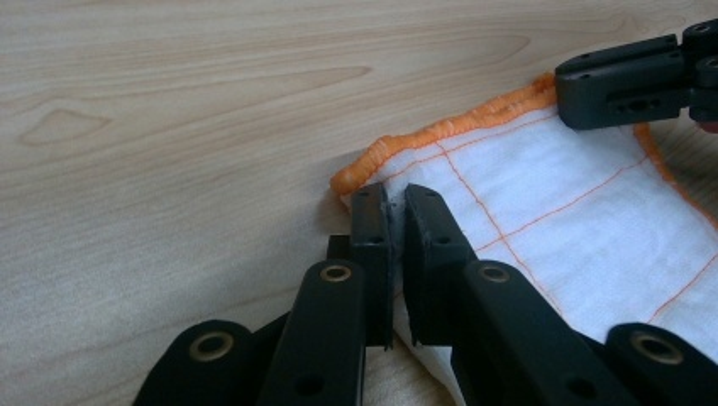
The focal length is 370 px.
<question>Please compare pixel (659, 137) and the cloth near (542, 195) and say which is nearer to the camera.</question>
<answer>cloth near (542, 195)</answer>
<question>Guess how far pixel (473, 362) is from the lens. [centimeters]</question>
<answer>6.5</answer>
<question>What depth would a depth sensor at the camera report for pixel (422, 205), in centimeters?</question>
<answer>8.9</answer>
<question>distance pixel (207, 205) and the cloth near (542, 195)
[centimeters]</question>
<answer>10.7</answer>
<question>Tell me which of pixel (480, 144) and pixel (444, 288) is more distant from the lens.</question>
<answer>pixel (480, 144)</answer>
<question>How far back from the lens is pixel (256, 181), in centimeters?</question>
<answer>11.1</answer>
